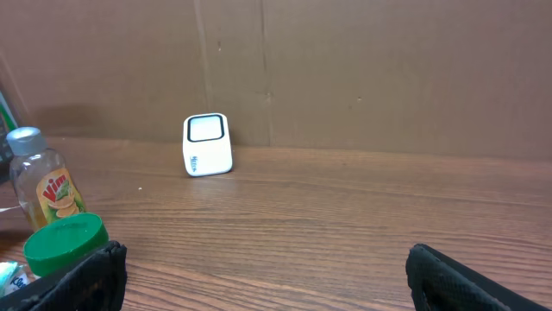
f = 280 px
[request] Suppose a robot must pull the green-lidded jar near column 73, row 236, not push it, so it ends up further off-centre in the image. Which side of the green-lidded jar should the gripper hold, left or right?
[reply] Left
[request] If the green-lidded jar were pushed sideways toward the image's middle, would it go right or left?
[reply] Right
